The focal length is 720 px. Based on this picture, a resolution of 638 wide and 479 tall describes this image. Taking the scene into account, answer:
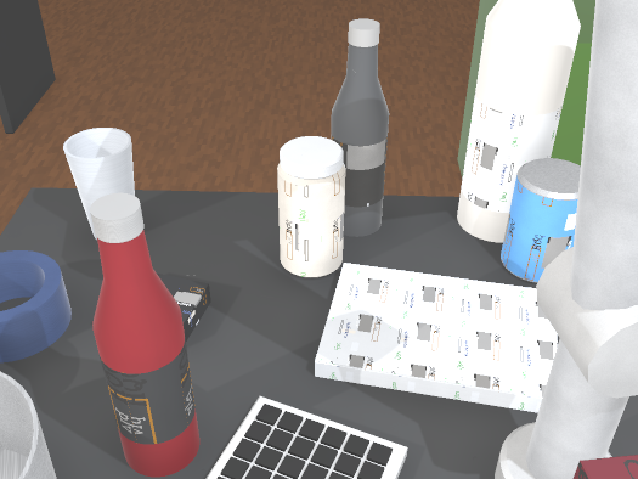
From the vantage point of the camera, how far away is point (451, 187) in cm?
261.3

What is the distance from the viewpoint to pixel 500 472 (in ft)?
1.725

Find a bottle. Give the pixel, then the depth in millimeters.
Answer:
(141, 345), 468 millimeters

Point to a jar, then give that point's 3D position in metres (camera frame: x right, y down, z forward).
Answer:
[311,206], at (-0.007, -0.032, 0.684)

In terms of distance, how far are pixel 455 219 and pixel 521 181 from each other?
0.145 m

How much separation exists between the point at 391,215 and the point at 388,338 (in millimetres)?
225

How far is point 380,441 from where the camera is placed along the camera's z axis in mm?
561

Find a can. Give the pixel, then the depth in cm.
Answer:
(541,217), 69.1 cm

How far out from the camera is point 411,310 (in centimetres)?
67.7

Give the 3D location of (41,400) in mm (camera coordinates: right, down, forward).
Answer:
(-237, 138, 610)

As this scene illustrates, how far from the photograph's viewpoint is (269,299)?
2.353 ft

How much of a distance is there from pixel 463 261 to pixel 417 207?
0.111 metres

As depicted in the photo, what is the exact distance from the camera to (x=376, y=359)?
626 mm

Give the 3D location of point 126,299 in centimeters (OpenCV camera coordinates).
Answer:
(-12.3, 3.9, 45.8)

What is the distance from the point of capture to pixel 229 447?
1.821ft

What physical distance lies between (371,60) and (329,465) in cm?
38.2

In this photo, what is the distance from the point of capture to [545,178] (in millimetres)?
697
